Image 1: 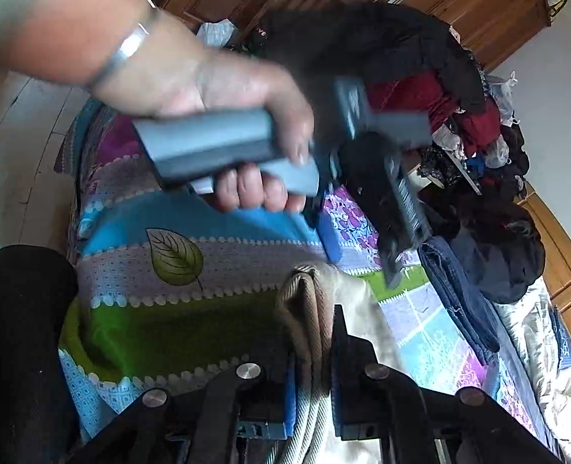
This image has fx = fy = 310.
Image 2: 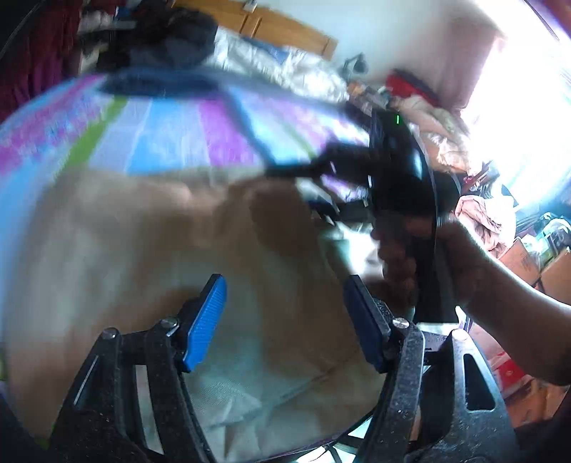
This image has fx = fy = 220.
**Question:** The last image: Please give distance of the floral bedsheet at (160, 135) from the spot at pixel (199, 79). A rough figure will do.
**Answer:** 31 cm

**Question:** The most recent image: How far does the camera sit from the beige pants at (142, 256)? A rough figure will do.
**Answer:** 15 cm

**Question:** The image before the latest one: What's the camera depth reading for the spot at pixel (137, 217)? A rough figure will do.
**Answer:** 20 cm

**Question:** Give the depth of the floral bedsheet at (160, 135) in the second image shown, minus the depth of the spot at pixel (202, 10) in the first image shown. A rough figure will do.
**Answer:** -71 cm

